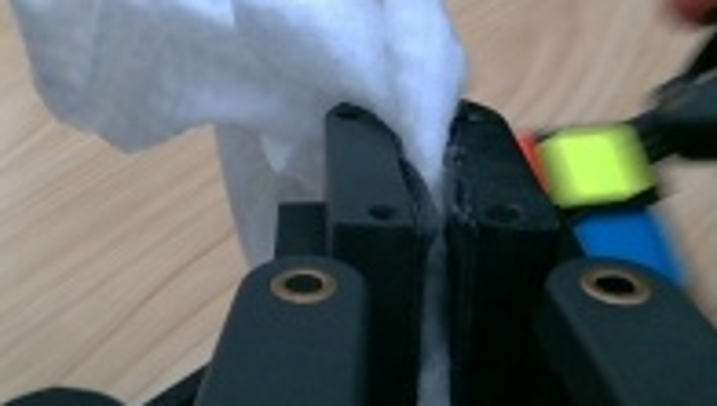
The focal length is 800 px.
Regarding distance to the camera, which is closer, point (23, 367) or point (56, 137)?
point (23, 367)

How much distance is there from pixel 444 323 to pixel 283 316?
0.028 meters

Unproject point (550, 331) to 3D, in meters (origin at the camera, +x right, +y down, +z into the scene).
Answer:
(0.018, 0.012, 0.075)

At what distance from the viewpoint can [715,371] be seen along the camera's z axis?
0.064 m

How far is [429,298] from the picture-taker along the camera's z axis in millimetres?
92

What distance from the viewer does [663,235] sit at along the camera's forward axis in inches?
5.36

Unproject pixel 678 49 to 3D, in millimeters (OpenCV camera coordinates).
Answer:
(149, -72, 370)

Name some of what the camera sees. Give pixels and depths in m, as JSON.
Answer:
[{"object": "crumpled white wipe", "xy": [254, 20], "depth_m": 0.107}, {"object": "cube", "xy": [594, 166], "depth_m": 0.143}]

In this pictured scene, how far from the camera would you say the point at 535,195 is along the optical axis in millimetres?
87

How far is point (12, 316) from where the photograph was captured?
0.226 meters

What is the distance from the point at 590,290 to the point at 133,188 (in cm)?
21.7

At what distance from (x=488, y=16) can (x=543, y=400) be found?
1.027 ft

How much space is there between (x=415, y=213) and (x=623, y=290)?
0.024 metres

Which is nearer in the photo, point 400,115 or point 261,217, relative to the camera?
point 400,115

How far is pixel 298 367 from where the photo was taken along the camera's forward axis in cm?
6.3

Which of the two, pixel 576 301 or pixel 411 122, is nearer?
pixel 576 301

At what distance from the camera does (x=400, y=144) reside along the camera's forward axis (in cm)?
10.0

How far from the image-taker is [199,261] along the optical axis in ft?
0.814
